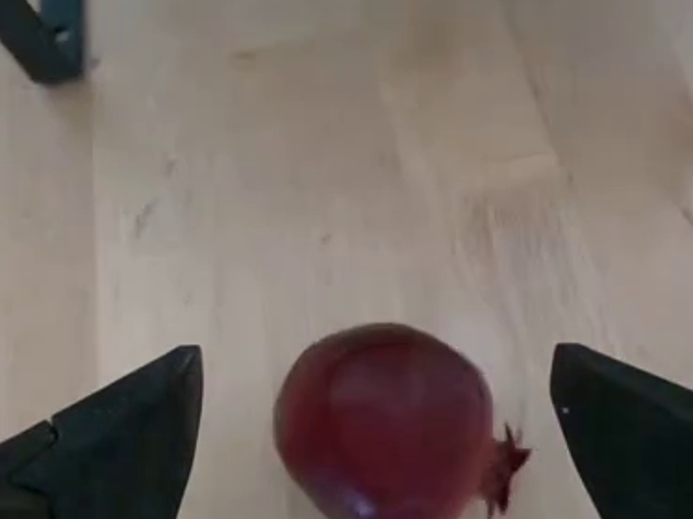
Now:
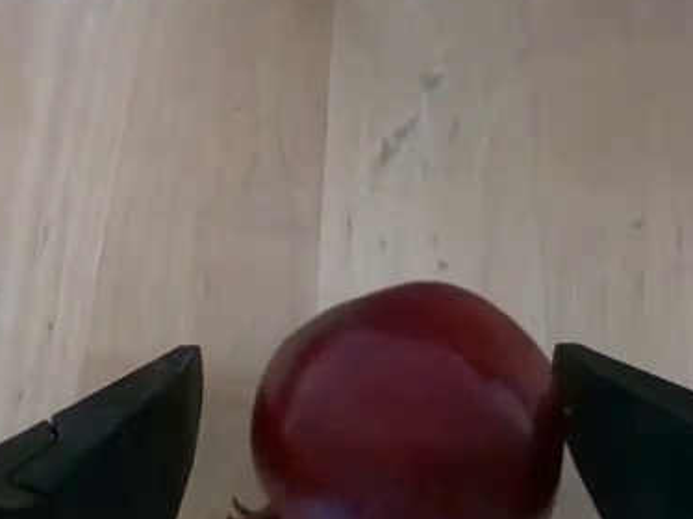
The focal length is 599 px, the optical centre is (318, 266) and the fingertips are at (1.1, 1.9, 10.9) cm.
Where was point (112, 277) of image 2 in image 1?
out of view
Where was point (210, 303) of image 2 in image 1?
[21, 366]
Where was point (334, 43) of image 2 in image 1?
[94, 150]
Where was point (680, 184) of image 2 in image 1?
[352, 204]
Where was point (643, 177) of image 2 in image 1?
[324, 204]
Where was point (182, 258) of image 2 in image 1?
out of view
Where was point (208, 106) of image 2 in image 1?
[4, 218]
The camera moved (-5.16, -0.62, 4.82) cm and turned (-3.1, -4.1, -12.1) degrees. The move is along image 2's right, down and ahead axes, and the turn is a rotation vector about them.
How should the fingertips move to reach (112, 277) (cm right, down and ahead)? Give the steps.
In image 1: out of view, so can't triangulate
Depth by eye ≈ 12.8 cm
Right of the camera = (x − centre x) × depth ÷ focal length = (112 − 318) × 12.8 ÷ 599 = -4.4 cm
Down from the camera = (y − centre y) × depth ÷ focal length = (277 − 266) × 12.8 ÷ 599 = 0.2 cm
Offset = (right, down, depth) − fingertips = (-4.4, 0.2, 12.8) − (1.1, 1.9, 10.9) = (-5.5, -1.7, 1.9) cm
Between the fingers? no
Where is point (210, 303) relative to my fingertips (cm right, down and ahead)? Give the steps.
In image 1: (21, 366)
Lens distortion: small
With the camera's turn undone = (21, 366) rotated by (3.1, 4.1, 12.1) degrees = (63, 273)
Parallax in x = 63 − 210 = -147 px
Pixels from centre = 63 − 318 = -255 px
Depth = (focal length × move right − pixels from centre × move ahead) ÷ parallax = (599 × (-5.16) − (-255) × 4.82) ÷ (-147) = (-3090.84 − (-1229.1)) ÷ (-147) = -1861.74 ÷ (-147) = 12.7 cm
Right of the camera = (x − centre x) × depth ÷ focal length = (210 − 318) × 12.7 ÷ 599 = -2.3 cm
Down from the camera = (y − centre y) × depth ÷ focal length = (303 − 266) × 12.7 ÷ 599 = 0.8 cm
Offset = (right, down, depth) − fingertips = (-2.3, 0.8, 12.7) − (1.1, 1.9, 10.9) = (-3.4, -1.1, 1.8) cm
Between the fingers? no
